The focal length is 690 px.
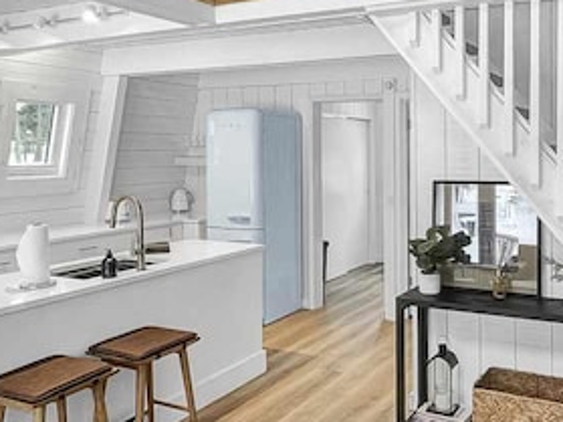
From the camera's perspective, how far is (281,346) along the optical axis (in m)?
5.46

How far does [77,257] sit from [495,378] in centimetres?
354

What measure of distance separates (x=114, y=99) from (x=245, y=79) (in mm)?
1430

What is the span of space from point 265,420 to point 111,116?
3051 mm

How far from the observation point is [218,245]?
15.0 feet

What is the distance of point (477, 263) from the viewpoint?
367 centimetres

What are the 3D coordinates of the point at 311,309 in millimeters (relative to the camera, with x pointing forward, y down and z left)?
(6670, 969, -311)

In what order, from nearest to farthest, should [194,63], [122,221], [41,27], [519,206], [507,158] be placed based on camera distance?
[507,158] < [519,206] < [41,27] < [194,63] < [122,221]

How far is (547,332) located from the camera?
3.43 m

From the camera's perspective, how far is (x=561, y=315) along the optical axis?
9.91 ft

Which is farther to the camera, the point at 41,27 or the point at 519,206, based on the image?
the point at 41,27

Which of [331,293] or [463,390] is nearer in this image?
[463,390]

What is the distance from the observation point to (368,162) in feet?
29.7

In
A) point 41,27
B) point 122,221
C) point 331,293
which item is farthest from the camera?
point 331,293

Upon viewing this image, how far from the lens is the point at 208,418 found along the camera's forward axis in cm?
400

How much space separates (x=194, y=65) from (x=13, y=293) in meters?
2.42

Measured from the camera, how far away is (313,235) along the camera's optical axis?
666 centimetres

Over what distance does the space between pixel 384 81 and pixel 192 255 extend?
2.70 m

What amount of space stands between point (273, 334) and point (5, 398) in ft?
10.7

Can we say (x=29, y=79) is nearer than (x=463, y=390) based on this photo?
No

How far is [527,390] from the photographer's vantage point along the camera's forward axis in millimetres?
3416

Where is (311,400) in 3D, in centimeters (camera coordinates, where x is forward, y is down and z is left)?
(422, 118, -20)

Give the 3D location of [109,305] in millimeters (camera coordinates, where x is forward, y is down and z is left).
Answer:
(3538, 476, 825)
